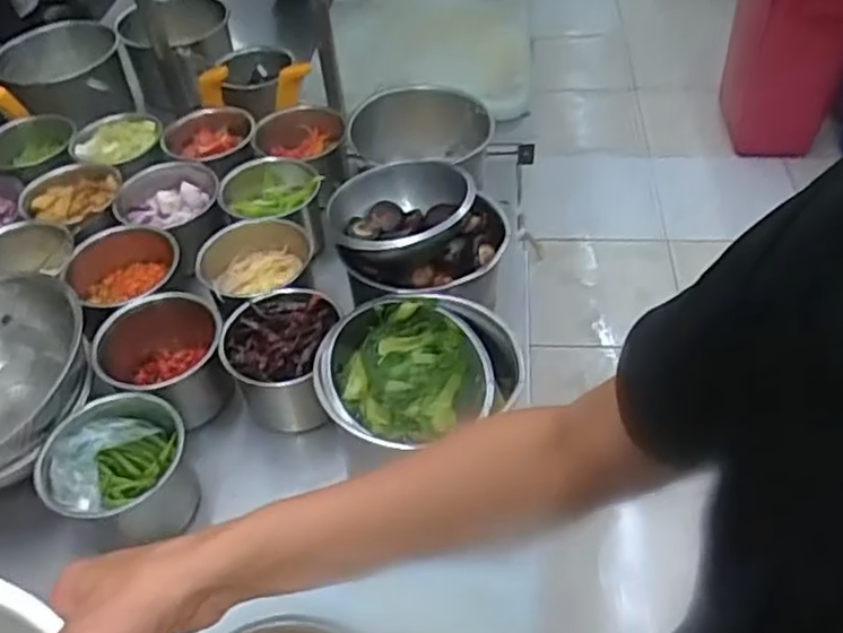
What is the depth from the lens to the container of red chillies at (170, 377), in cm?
74.8
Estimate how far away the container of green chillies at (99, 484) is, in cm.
68.4
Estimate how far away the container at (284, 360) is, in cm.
75.6
